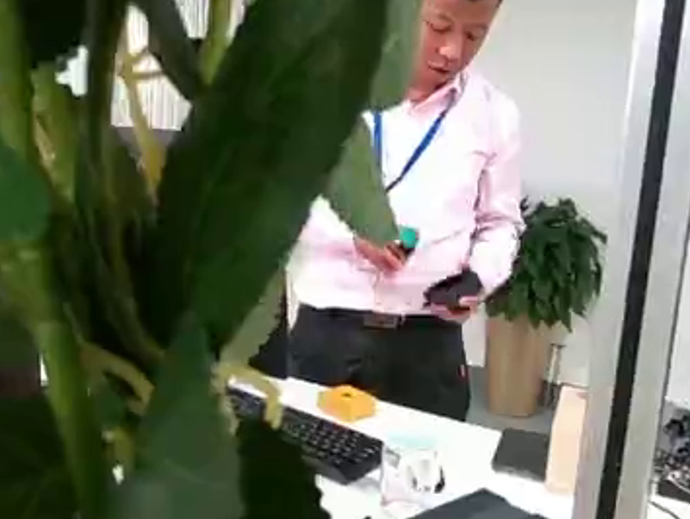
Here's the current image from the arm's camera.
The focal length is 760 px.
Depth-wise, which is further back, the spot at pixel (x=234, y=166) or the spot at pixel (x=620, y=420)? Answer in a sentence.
The spot at pixel (x=620, y=420) is further away.
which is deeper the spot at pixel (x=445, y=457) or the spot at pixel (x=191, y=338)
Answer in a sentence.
It would be the spot at pixel (x=445, y=457).
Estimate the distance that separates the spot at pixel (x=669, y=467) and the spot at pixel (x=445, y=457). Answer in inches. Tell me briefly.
Approximately 12.5 inches.
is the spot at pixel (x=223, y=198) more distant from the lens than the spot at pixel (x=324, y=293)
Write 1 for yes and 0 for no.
0
